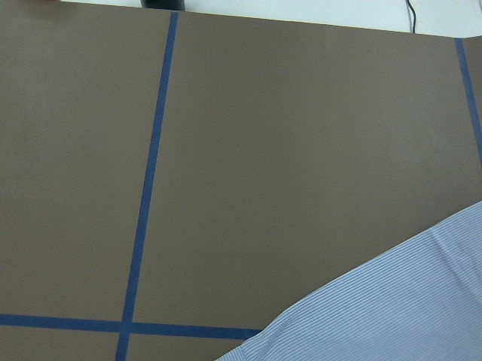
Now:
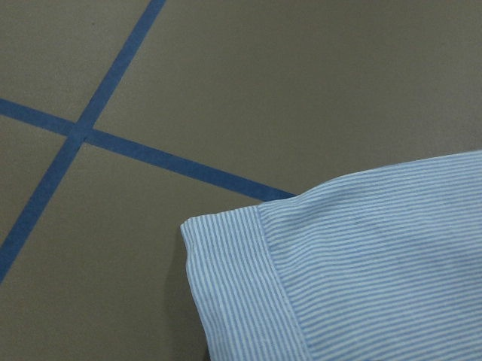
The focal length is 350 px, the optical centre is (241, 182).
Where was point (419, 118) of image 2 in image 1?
[321, 254]
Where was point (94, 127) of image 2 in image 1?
[133, 320]
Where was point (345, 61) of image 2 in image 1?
[271, 224]
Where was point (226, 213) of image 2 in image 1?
[224, 356]
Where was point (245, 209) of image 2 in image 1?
[234, 350]
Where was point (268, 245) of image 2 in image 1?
out of view
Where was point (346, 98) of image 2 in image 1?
[277, 252]
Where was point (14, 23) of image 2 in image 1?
[57, 259]
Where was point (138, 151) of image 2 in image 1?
[164, 329]
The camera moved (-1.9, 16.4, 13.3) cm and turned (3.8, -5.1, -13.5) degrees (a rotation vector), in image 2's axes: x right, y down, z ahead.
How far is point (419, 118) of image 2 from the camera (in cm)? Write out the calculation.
Same point in image 1: (321, 254)
Lens distortion: small
Without the rotation = (321, 254) rotated by (-3.8, 5.1, 13.5) degrees = (333, 302)
Parallax in y = 302 - 118 = 184 px
Pixels from centre = 302 - 182 = 120 px
Depth = (focal length · move down - pixels from centre · move ahead) / parallax = (350 · 16.4 - 120 · 13.3) / 184 = (5740 - 1596) / 184 = 4144 / 184 = 22.5 cm
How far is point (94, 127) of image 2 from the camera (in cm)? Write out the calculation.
Same point in image 1: (133, 320)
Lens distortion: small
Without the rotation = (133, 320) rotated by (-3.8, 5.1, 13.5) degrees = (132, 317)
Parallax in y = 317 - 127 = 190 px
Pixels from centre = 317 - 182 = 135 px
Depth = (focal length · move down - pixels from centre · move ahead) / parallax = (350 · 16.4 - 135 · 13.3) / 190 = (5740 - 1795.5) / 190 = 3944.5 / 190 = 20.8 cm
